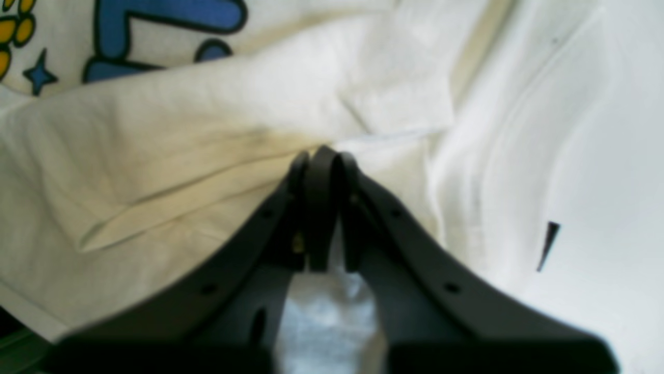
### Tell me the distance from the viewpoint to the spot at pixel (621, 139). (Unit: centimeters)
About 14.5 cm.

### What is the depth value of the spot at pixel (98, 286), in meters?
About 0.148 m.

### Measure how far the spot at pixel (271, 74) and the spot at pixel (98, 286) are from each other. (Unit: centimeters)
About 14.2 cm.

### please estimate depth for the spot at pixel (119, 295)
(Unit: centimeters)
About 14.7 cm.

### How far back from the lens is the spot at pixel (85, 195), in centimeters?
About 14.4 cm.

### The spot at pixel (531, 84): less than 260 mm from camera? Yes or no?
Yes.

